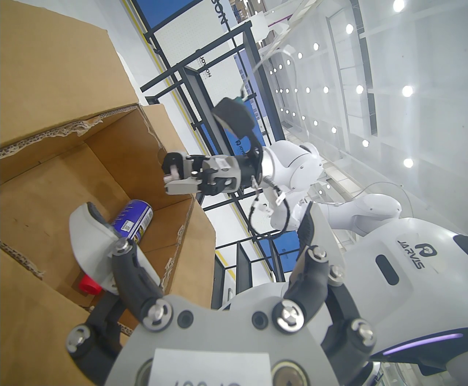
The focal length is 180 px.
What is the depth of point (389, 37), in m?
2.89
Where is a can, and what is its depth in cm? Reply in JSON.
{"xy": [132, 221], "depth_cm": 33.9}
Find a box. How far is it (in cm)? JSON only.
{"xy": [85, 99], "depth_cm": 19.6}
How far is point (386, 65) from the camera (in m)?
3.25
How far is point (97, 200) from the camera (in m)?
0.35
